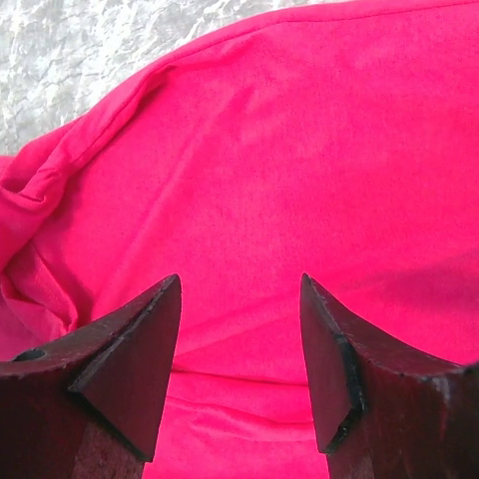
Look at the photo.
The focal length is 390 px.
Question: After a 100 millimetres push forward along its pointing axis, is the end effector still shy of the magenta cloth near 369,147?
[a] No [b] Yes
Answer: a

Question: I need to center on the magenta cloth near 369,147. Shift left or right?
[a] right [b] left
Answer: a

